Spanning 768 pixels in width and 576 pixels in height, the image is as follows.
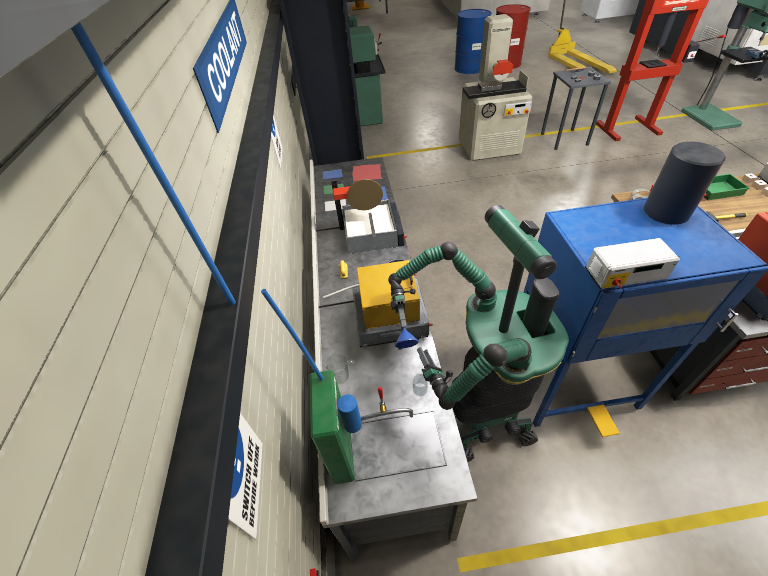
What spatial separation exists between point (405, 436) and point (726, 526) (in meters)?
2.079

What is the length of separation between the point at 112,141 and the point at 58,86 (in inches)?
5.55

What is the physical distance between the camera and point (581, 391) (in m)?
3.029

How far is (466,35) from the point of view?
7.032 meters

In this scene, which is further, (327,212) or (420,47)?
(420,47)

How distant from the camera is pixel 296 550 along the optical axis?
169.4 centimetres

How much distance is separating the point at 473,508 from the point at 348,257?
73.47 inches

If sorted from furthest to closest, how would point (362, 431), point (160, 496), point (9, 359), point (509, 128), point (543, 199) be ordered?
point (509, 128), point (543, 199), point (362, 431), point (160, 496), point (9, 359)

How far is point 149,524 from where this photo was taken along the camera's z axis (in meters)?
0.728

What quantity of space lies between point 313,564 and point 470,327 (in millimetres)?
1407

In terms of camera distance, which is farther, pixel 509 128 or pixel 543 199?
pixel 509 128

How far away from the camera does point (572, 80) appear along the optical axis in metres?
4.914

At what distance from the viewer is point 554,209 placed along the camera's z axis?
454.6 centimetres

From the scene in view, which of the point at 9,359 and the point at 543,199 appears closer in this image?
the point at 9,359

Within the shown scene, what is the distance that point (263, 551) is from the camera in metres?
1.296

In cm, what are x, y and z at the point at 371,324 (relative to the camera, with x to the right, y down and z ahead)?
(-7.2, 20.9, 230.2)

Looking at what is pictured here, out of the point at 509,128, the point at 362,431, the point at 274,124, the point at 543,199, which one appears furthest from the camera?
the point at 509,128

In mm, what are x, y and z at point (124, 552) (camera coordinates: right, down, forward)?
(-425, 433, 657)

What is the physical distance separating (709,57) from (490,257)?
6882mm

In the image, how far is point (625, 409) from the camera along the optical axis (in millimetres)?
2911

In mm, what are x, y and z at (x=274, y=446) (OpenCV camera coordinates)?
(-437, 632, 1600)

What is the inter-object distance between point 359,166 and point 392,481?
2843mm

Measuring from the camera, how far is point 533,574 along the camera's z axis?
2.291m
